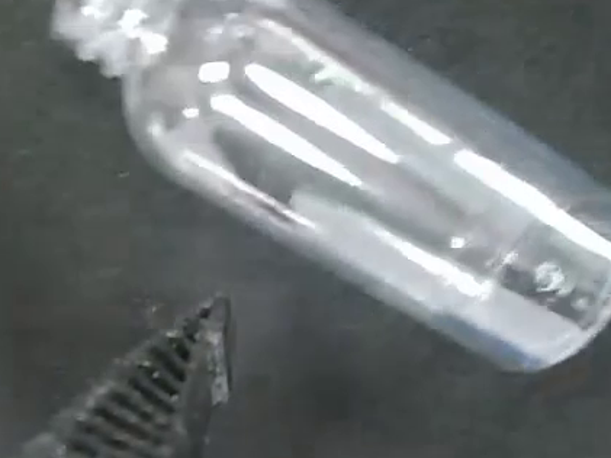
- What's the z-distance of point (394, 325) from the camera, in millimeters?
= 179
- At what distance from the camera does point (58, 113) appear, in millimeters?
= 148
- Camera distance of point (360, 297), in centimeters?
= 17.5
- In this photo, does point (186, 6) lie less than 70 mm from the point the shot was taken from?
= no
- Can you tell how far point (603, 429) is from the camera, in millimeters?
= 198
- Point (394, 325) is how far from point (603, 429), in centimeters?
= 7.4
